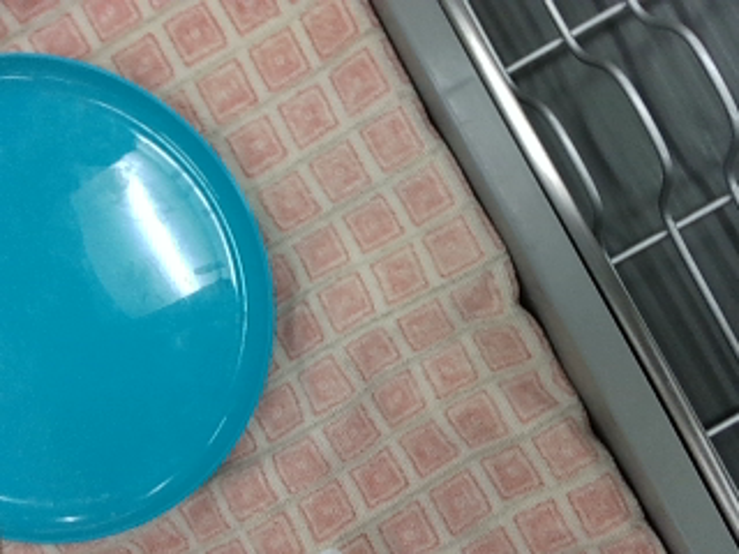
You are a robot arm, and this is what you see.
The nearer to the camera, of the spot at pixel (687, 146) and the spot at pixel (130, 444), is the spot at pixel (130, 444).
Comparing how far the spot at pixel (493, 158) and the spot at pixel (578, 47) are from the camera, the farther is the spot at pixel (578, 47).
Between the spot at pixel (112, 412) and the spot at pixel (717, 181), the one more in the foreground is the spot at pixel (112, 412).
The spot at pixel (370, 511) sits 0.26m from the camera.
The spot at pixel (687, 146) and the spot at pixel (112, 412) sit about 0.27m from each other.
